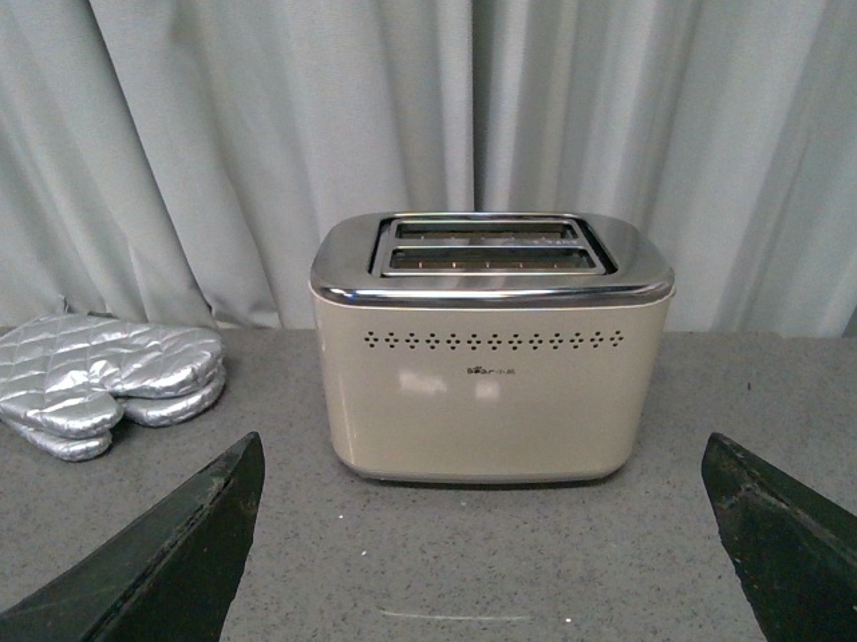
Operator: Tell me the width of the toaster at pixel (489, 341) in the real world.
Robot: Around 23.2 centimeters
